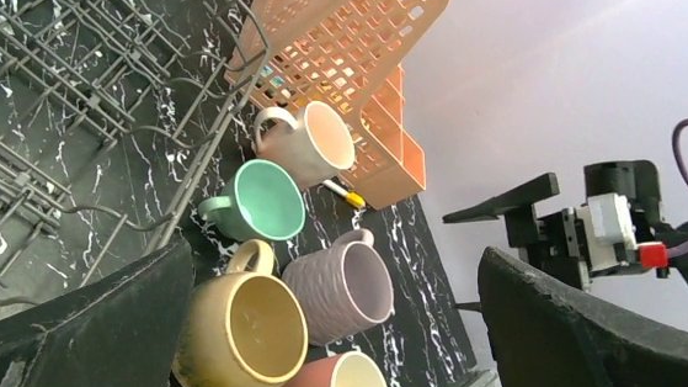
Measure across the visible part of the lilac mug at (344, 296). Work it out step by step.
Physical size ≈ 9.0 cm
Edges: (324, 250), (360, 331)
Size in the image = √((360 - 324)² + (331 - 250)²) = 89 px
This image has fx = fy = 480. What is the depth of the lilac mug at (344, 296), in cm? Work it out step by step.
Depth = focal length · physical size / size in the image = 480 · 9.0 / 89 = 48.5 cm
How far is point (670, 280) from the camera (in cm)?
71.9
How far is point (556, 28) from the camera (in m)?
0.840
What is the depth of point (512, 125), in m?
0.869
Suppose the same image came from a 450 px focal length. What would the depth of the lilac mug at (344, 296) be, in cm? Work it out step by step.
Depth = focal length · physical size / size in the image = 450 · 9.0 / 89 = 45.5 cm
